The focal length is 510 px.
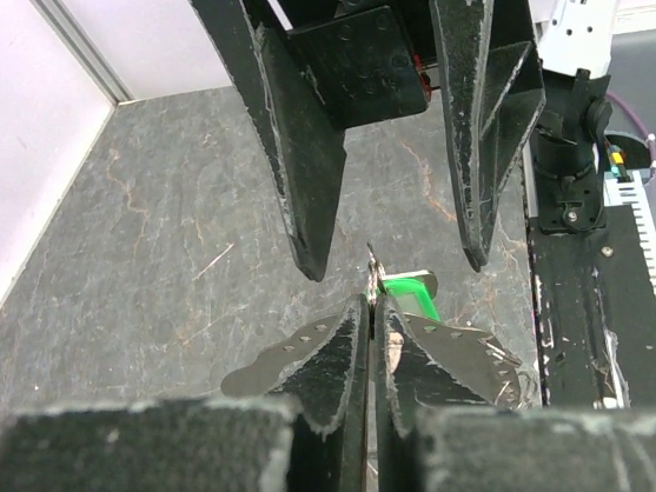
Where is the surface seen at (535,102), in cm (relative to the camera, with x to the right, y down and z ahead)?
(7.7, -5.3, 18.2)

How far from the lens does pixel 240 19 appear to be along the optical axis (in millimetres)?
165

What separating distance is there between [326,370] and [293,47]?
13.6 centimetres

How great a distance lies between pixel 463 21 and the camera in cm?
13.7

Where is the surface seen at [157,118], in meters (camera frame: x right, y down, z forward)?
(-0.293, -0.222, 0.912)

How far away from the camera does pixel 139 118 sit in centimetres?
92.7

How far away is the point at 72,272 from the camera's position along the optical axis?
0.74 meters

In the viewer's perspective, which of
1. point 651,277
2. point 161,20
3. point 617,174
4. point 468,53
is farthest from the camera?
point 161,20

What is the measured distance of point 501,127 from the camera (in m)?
0.18

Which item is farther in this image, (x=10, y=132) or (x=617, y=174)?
(x=10, y=132)

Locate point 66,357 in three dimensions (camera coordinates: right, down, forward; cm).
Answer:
(-31.7, 13.6, 65.4)

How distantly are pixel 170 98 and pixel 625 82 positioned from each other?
2.435 feet

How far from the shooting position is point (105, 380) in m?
0.61

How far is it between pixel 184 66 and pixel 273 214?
418 millimetres

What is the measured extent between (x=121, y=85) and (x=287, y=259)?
0.58m

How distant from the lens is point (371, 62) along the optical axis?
0.629 feet

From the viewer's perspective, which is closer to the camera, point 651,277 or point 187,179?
point 651,277

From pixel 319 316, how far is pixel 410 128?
304 millimetres

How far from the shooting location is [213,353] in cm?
59.0

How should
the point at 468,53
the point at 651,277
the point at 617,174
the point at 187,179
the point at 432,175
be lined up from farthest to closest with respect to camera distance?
1. the point at 187,179
2. the point at 432,175
3. the point at 617,174
4. the point at 651,277
5. the point at 468,53

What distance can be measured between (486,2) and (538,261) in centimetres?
44.6

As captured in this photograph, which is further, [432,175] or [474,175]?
[432,175]

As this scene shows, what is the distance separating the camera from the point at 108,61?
95.6cm
